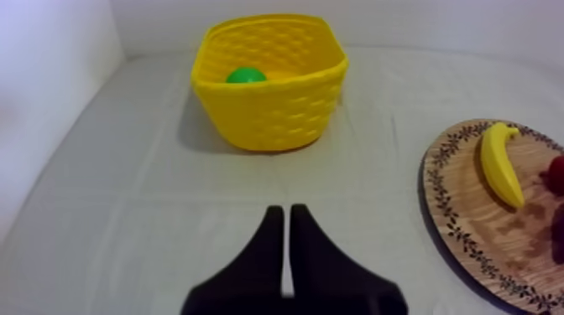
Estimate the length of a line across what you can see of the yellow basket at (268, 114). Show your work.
Actual size ≈ 17.8 cm
Edges: (192, 82), (342, 82)
Size in pixels = 342 - 192 = 150 px
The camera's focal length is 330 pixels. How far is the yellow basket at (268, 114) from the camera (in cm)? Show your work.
Distance from the camera = focal length * actual size / size in pixels = 330 * 17.8 / 150 = 39.2 cm
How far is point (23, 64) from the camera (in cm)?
38.1
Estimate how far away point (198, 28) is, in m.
0.663
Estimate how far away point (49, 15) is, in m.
0.421
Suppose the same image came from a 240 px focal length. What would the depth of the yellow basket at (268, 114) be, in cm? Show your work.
Distance from the camera = focal length * actual size / size in pixels = 240 * 17.8 / 150 = 28.5 cm
